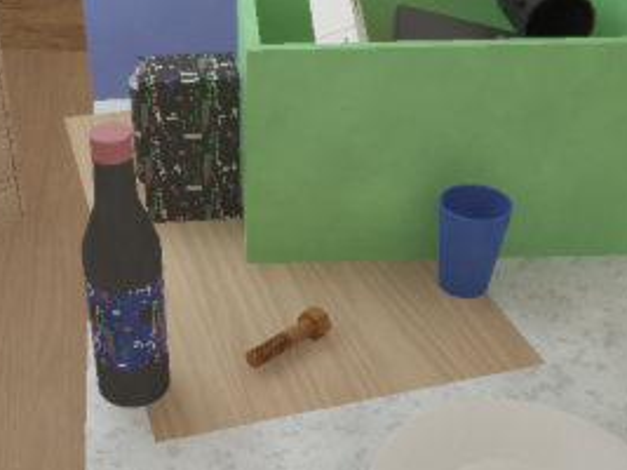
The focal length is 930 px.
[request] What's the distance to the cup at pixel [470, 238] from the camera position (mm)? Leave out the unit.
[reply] 834
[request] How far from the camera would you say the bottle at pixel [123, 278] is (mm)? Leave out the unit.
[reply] 667
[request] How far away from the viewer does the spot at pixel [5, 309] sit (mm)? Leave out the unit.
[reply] 2287
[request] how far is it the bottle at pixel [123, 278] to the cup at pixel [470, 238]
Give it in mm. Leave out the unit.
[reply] 322
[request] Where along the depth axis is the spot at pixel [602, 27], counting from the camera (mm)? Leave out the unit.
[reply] 1037
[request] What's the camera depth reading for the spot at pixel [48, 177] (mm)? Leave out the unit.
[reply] 2845
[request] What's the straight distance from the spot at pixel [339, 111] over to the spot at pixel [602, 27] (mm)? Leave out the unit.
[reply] 369
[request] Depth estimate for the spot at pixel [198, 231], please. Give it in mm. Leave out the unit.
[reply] 957
